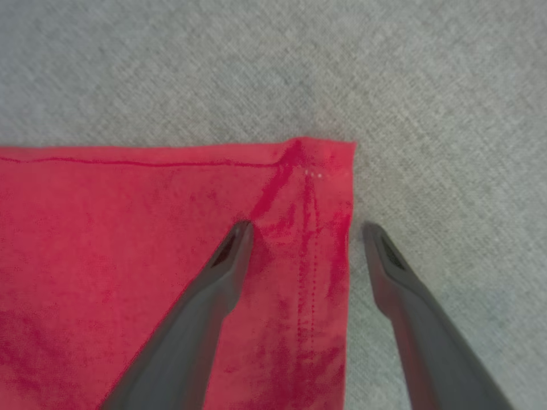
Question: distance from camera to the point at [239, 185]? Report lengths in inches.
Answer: about 3.9 in

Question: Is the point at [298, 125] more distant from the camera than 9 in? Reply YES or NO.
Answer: NO

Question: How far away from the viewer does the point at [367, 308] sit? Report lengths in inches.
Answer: about 4.2 in

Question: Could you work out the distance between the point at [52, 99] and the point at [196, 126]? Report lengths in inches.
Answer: about 2.1 in

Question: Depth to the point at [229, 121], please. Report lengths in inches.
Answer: about 3.8 in

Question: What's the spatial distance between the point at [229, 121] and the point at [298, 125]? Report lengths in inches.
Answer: about 0.9 in

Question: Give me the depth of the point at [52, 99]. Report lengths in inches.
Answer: about 4.0 in

